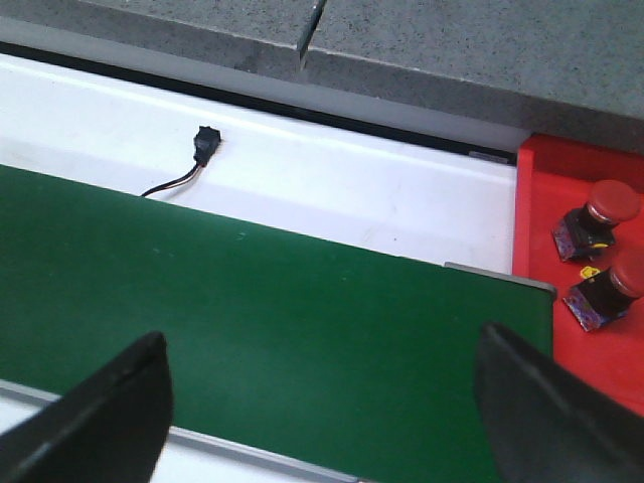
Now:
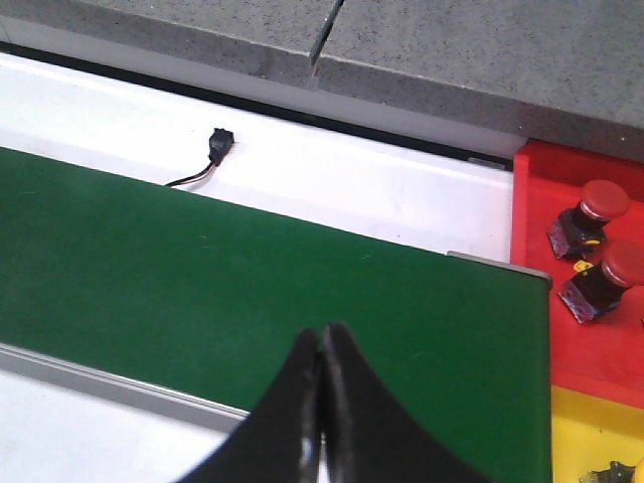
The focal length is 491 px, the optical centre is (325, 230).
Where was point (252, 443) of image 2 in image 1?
on the gripper
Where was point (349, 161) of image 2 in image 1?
[342, 158]
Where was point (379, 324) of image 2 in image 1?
[373, 346]
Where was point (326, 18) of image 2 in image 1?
[315, 6]
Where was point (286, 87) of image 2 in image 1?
[273, 80]
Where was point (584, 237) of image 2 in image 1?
[591, 241]
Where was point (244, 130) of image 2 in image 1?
[230, 126]
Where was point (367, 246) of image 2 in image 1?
[360, 259]
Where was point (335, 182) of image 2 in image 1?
[328, 182]
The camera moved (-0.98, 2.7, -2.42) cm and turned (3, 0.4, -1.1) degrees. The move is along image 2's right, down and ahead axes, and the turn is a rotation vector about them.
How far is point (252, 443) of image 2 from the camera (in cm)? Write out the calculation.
In image 1: it moves with the camera, so can't triangulate
Depth by eye ≈ 6.9 cm
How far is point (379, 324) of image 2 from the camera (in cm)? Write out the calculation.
In image 1: (373, 346)
Lens distortion: small
With the camera's turn undone = (373, 346) rotated by (-3, -0.4, 1.1) degrees = (368, 374)
Parallax in y = 374 - 324 = 50 px
Pixels from centre = 374 - 230 = 144 px
Depth = (focal length * move down - pixels from centre * move ahead) / parallax = (491 * 2.7 - 144 * (-2.42)) / 50 = (1325.7 - (-348.48)) / 50 = 1674.18 / 50 = 33.5 cm
